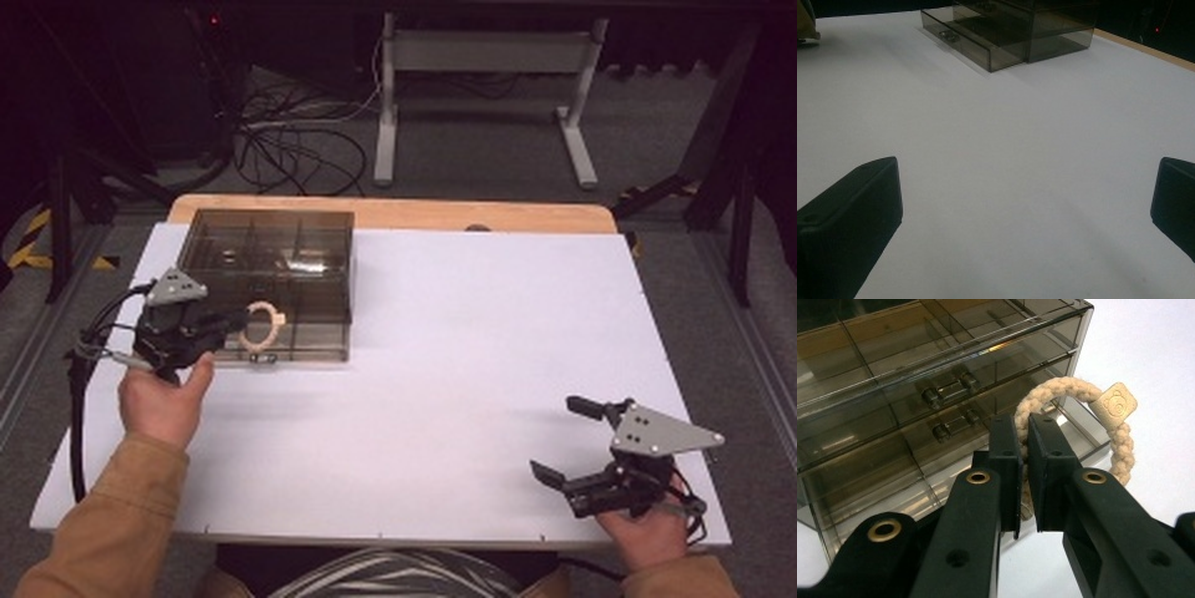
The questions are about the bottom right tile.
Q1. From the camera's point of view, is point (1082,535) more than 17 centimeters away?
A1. no

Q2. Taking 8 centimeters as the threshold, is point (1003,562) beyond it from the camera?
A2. yes

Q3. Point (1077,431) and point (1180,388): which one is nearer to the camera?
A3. point (1077,431)

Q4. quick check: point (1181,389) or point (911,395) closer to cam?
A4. It's point (911,395).

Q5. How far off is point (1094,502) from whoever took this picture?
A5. I'd estimate 6.5 centimeters.

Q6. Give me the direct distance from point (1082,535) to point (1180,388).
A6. Approximately 30.7 centimeters.

